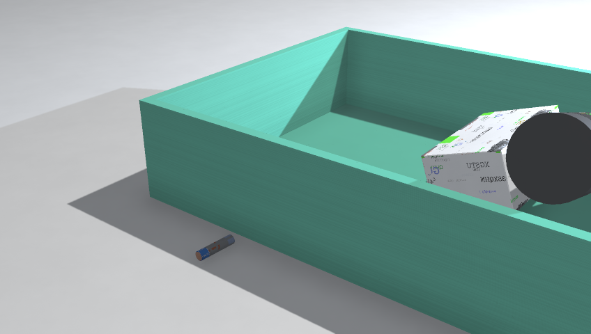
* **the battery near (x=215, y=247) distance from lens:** 0.691 m
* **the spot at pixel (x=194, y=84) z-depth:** 0.802 m
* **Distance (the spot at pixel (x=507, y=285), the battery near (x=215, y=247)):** 0.288 m
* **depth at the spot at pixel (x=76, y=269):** 0.673 m
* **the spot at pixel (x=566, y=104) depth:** 0.859 m
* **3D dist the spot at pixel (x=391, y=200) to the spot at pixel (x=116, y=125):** 0.552 m
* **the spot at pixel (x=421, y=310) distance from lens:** 0.607 m
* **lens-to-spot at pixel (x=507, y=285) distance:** 0.542 m
